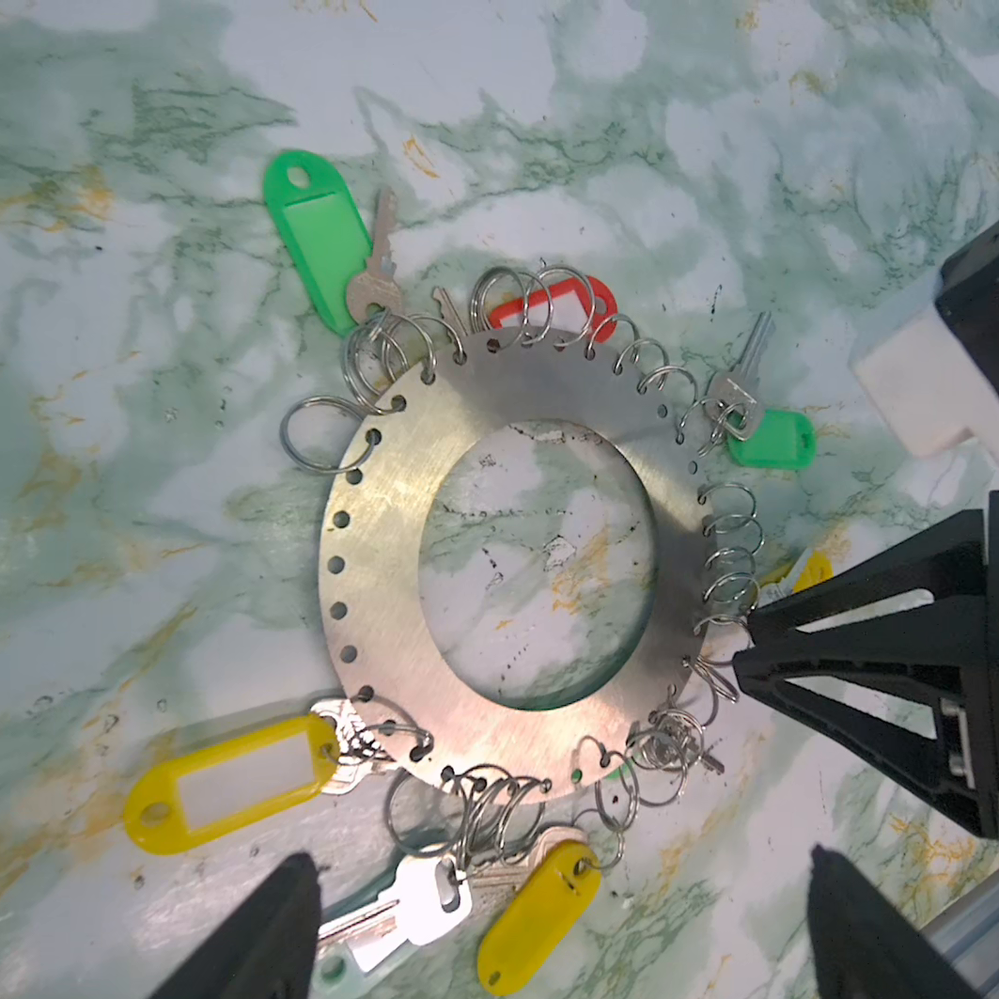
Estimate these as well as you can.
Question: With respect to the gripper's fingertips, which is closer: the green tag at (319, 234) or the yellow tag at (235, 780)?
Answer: yellow tag

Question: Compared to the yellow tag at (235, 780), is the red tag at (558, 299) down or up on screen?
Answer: up

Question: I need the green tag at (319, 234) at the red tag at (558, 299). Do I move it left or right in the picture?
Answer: right

